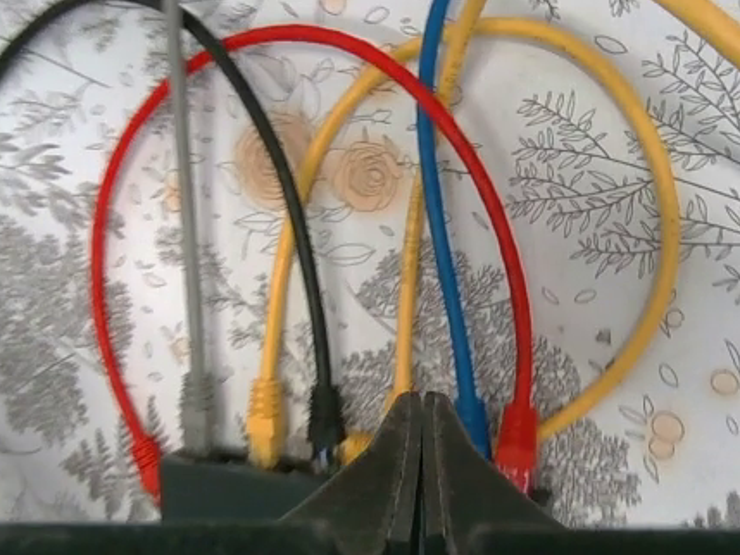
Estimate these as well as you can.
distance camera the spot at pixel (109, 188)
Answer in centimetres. About 31.4 centimetres
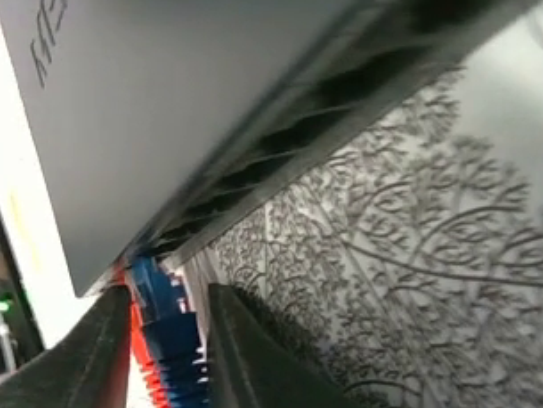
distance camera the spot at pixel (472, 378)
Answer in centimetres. About 9.0 centimetres
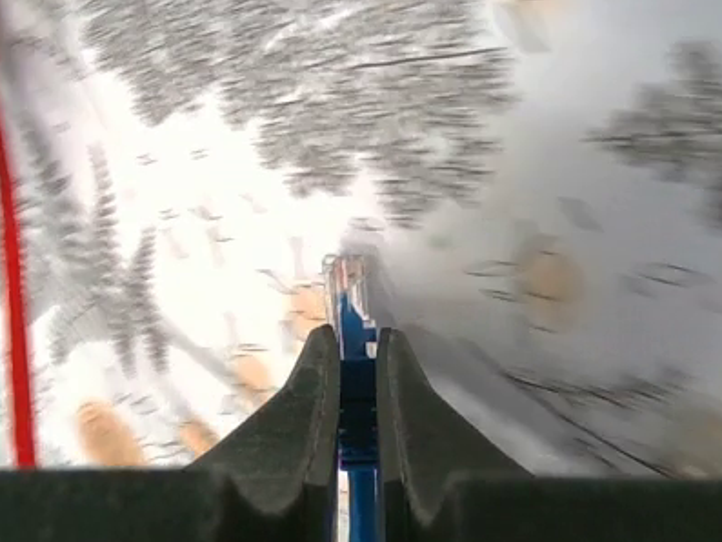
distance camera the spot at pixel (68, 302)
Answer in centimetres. About 24.2 centimetres
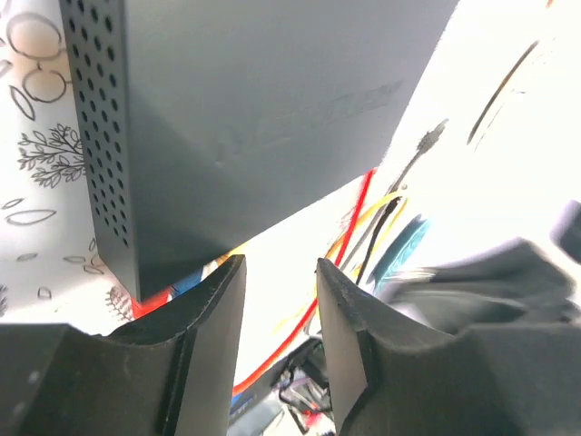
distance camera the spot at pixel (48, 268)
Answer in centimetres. About 10.7 centimetres
